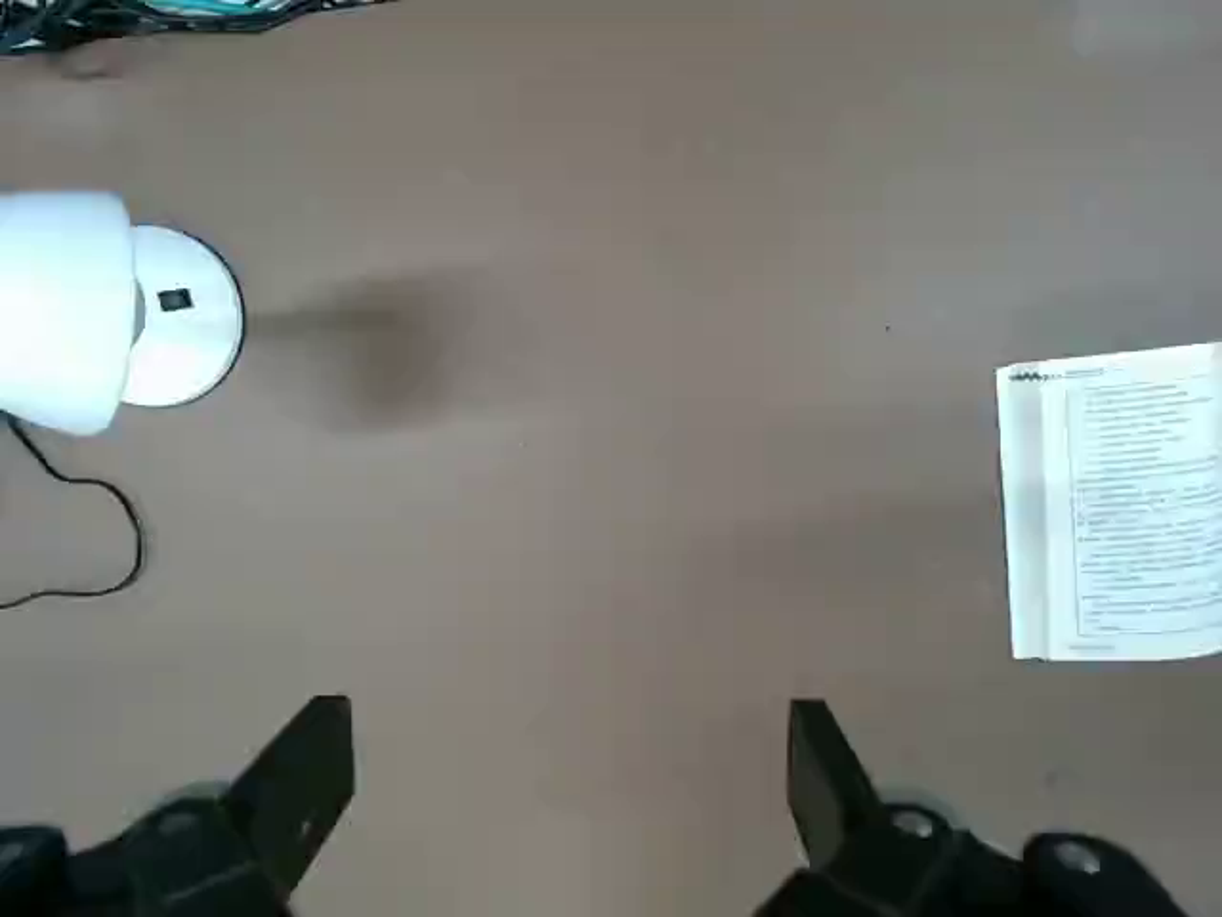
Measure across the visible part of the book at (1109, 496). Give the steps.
Actual span ≈ 23.7 cm
Opposite edges: (1109, 356), (1109, 658)
Apparent span = 658 - 356 = 302 px
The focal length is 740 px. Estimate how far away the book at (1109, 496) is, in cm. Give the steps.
Distance from the camera = focal length * actual span / apparent span = 740 * 23.7 / 302 = 58.1 cm
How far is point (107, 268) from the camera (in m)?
0.304
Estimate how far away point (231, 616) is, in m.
0.605
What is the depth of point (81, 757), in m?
0.615
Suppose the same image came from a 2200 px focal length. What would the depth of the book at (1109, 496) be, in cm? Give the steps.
Distance from the camera = focal length * actual span / apparent span = 2200 * 23.7 / 302 = 172.6 cm
